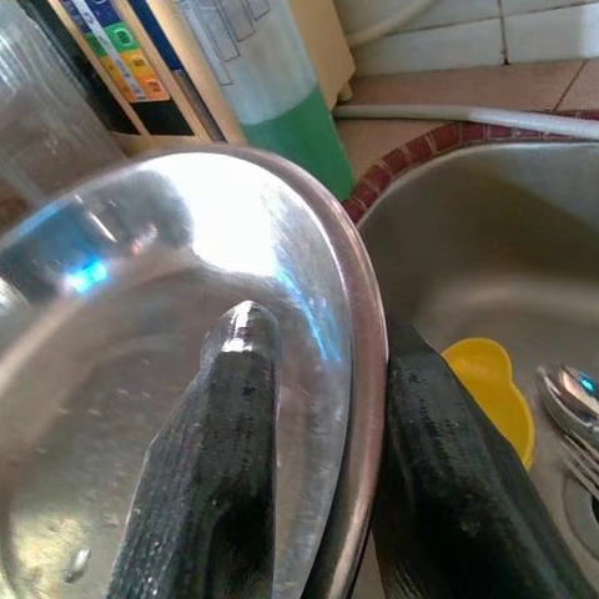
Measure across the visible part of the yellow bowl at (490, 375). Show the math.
Physical span ≈ 8.1 cm
Opposite edges: (463, 339), (534, 434)
Span in pixels = √((534 − 463)² + (434 − 339)²) = 119 px
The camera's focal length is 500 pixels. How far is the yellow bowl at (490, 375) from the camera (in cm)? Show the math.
Distance = focal length × physical span / span in pixels = 500 × 8.1 / 119 = 34.0 cm
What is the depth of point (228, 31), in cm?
27.6
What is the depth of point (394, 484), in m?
0.066
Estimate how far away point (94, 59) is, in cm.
39.1
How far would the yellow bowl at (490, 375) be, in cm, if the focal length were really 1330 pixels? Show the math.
Distance = focal length × physical span / span in pixels = 1330 × 8.1 / 119 = 90.5 cm
